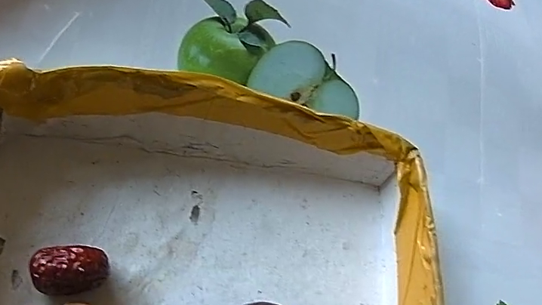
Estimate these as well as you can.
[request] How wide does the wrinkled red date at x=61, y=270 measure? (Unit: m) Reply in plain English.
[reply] The wrinkled red date at x=61, y=270 is approximately 0.018 metres in width.
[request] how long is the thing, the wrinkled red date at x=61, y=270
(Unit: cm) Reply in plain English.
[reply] From one end to the other, the wrinkled red date at x=61, y=270 is roughly 2.9 centimetres.
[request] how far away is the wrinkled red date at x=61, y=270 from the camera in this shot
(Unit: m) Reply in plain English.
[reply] The wrinkled red date at x=61, y=270 lies at roughly 0.156 metres from the camera.
